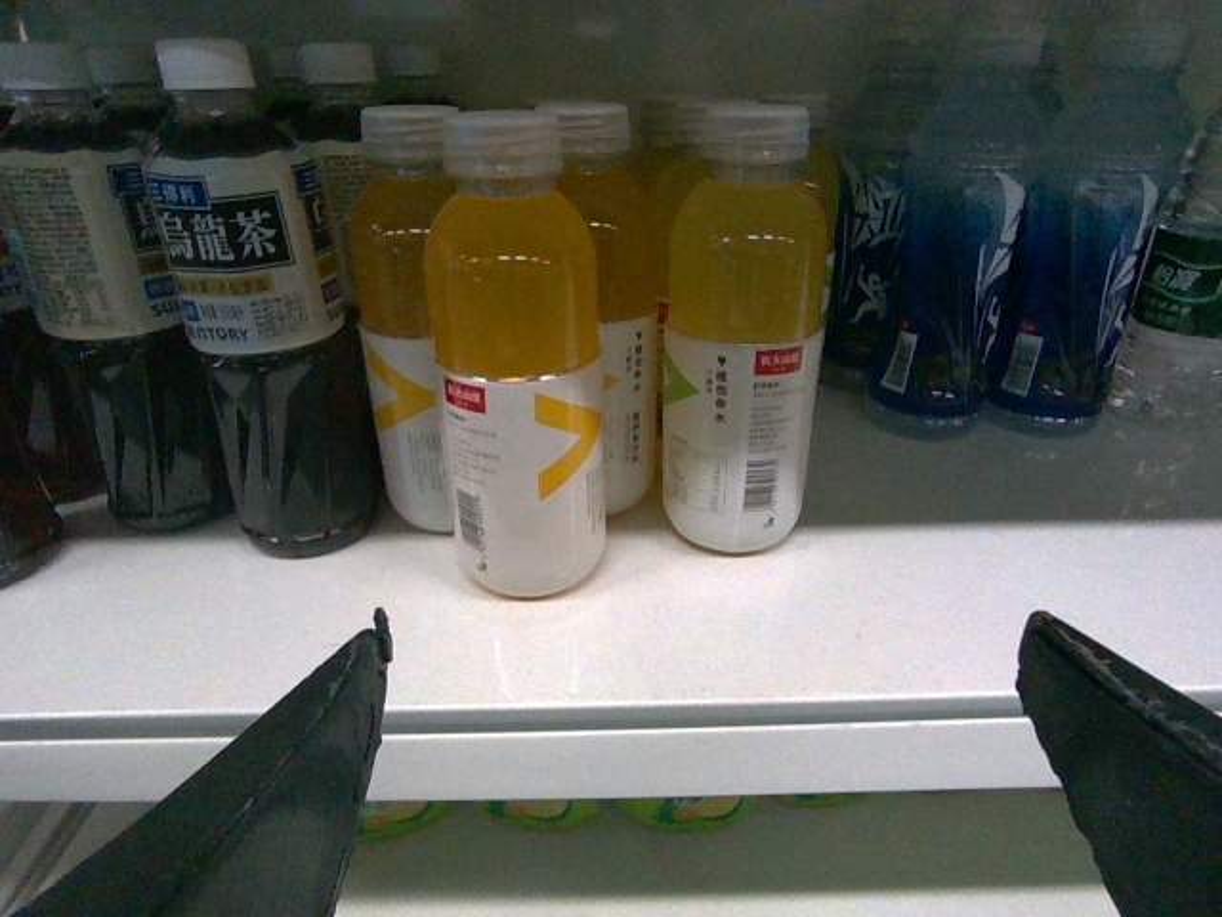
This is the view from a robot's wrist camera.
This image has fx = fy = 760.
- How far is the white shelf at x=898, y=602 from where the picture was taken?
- 12.6 inches
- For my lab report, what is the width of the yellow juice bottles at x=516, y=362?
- 2.4 inches
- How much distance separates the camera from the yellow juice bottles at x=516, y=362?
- 10.5 inches
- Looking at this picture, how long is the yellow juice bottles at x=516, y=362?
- 7.2 inches
